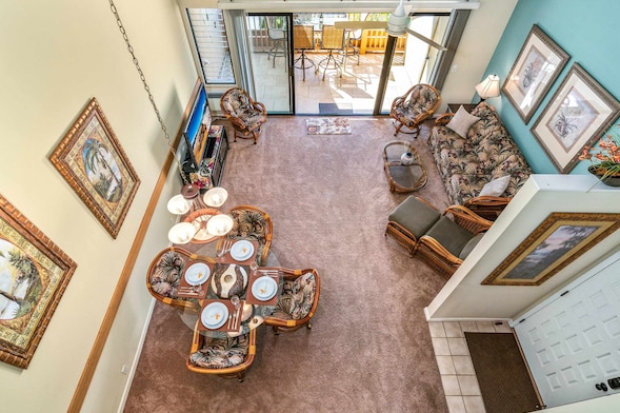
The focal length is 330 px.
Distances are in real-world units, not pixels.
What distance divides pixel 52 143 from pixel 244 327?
7.42ft

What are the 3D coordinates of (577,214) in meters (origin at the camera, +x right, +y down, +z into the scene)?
(1.99, 0.06, 2.38)

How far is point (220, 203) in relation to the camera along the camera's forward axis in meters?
3.13

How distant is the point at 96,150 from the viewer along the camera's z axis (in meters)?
3.07

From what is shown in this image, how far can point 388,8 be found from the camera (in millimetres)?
4994

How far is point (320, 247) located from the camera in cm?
471

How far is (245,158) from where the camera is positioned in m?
5.85

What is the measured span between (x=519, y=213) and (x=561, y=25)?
11.5ft

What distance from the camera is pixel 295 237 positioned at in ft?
15.7

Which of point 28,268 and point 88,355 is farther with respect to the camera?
point 88,355

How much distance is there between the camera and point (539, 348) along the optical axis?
11.4 feet

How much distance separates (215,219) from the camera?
296 cm

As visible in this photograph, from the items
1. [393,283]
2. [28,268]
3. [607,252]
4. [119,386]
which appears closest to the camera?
[28,268]

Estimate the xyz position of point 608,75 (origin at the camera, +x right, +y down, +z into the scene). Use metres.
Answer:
(3.31, -1.45, 3.54)

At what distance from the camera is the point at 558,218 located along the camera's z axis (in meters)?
2.39

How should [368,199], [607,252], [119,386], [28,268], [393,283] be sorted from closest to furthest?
1. [28,268]
2. [607,252]
3. [119,386]
4. [393,283]
5. [368,199]

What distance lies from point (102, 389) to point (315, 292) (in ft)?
7.18

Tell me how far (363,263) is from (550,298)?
6.98 feet

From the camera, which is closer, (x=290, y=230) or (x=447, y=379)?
(x=447, y=379)

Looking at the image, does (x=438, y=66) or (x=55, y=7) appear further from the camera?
(x=438, y=66)

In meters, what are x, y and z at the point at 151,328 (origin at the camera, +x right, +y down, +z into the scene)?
(-1.90, 1.46, 4.00)

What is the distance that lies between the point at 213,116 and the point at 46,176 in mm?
4340

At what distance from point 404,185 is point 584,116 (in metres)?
2.39
